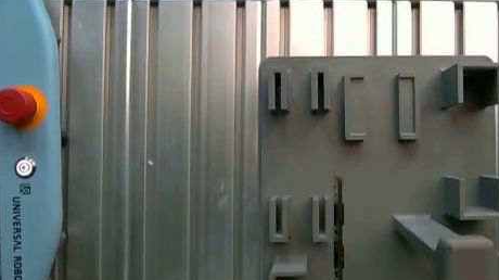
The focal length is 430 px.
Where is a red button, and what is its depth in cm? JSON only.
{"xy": [14, 105], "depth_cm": 33.2}
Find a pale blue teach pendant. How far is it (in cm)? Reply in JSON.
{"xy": [7, 203], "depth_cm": 35.0}
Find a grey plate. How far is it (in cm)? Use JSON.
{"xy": [383, 170], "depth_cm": 37.9}
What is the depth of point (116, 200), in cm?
38.5
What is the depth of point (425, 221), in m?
0.353
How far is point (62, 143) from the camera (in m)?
0.373
